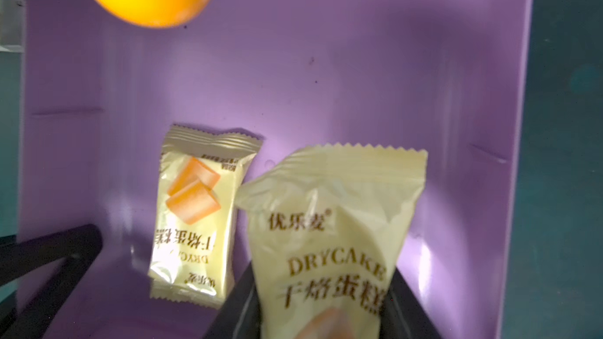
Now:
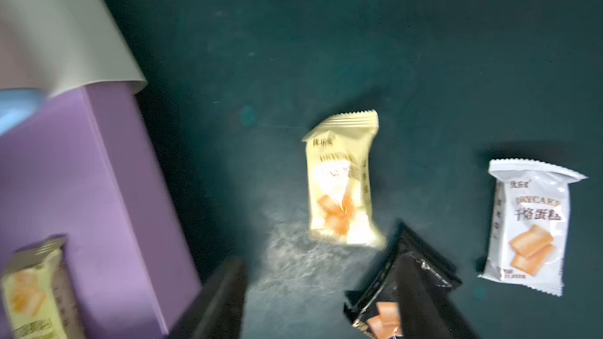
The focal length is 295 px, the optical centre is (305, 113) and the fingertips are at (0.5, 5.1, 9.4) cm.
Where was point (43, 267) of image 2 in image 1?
[232, 169]
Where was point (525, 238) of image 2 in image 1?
out of view
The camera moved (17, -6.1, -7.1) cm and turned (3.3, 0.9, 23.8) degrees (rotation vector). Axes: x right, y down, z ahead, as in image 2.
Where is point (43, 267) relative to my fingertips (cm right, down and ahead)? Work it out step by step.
In image 1: (232, 169)
Lens distortion: small
With the camera's turn undone = (232, 169) rotated by (-3.3, -0.9, -23.8) degrees = (259, 213)
Shift in x = 259 - 43 = 216 px
Pixels from centre = 259 - 305 = -46 px
Depth = (focal length · move right - pixels from centre · move ahead) / shift = (295 · 17 - (-46) · (-7.1)) / 216 = (5015 - 326.6) / 216 = 4688.4 / 216 = 21.7 cm
Right of the camera ≈ -19.4 cm
Down from the camera ≈ 10.6 cm
Offset = (right, down, depth) - fingertips = (-19.4, 10.6, 21.7) - (0.5, 5.1, 9.4) = (-19.9, 5.5, 12.3) cm
Between the fingers? no
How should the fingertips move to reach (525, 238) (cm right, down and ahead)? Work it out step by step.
In image 1: out of view, so can't triangulate
Estimated depth ≈ 20.5 cm
Right of the camera ≈ 15.4 cm
Down from the camera ≈ 8.1 cm
Offset = (right, down, depth) - fingertips = (15.4, 8.1, 20.5) - (0.5, 5.1, 9.4) = (14.9, 3.0, 11.1) cm
Between the fingers? no
